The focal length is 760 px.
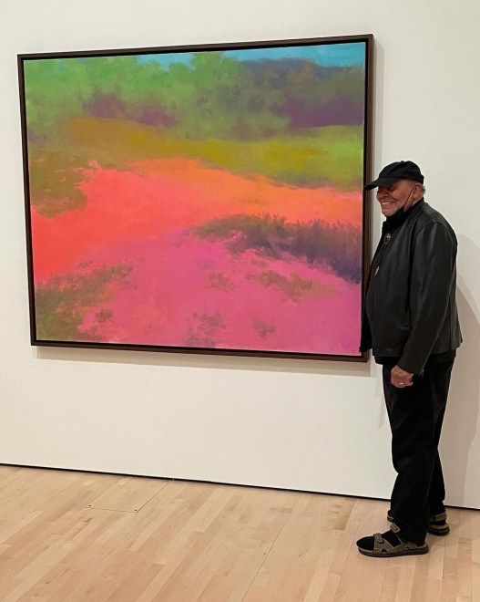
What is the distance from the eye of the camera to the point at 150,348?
3527 millimetres

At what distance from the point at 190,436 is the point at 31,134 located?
1591mm

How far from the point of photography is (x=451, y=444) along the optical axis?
10.7 feet

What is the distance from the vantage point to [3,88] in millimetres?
3600

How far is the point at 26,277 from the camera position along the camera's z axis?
3.70m

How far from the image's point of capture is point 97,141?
3465 mm

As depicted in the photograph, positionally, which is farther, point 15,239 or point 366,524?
point 15,239

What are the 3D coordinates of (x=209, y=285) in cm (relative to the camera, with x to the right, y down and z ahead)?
(-14, -7, 342)

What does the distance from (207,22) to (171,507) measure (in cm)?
210

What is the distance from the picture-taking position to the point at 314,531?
3.05 metres

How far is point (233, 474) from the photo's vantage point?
352cm

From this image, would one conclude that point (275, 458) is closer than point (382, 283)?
No

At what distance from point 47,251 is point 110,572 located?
5.12 feet

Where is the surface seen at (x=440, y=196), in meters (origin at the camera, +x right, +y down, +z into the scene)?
(0.82, -0.43, 3.12)

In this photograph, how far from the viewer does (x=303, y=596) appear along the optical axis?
2.55m

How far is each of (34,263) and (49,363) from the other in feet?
1.63

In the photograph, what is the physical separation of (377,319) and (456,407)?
0.71 meters

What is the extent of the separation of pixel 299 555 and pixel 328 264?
1.19m

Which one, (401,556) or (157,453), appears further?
(157,453)

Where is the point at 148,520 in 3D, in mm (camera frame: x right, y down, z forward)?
(-378, 908, 3154)

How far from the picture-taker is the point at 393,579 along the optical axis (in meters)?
2.66
